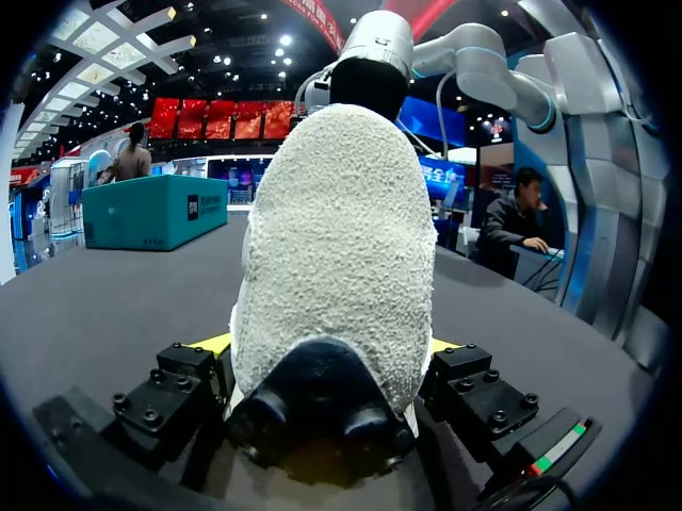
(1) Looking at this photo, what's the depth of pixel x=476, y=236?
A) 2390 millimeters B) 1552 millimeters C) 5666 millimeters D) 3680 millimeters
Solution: B
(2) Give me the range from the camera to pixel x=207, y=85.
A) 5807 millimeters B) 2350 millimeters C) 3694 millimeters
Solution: C
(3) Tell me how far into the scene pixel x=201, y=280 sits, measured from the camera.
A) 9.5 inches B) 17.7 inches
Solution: A
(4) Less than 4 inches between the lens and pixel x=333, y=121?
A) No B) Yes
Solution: B
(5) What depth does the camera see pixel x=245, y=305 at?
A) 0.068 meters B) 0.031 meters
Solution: A
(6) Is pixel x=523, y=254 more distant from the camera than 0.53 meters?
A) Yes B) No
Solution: A
